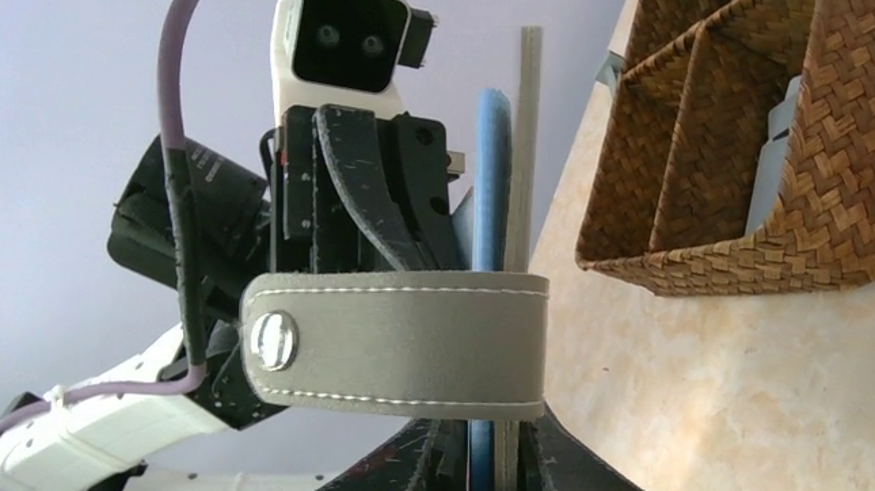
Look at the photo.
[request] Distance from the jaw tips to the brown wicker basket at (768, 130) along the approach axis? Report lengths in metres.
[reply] 0.250 m
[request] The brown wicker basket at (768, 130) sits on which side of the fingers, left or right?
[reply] right
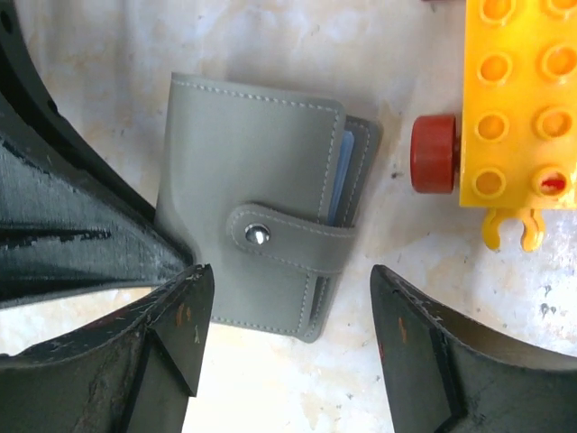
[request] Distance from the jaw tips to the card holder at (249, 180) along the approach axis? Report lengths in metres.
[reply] 0.024 m
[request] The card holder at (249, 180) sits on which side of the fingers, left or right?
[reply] left
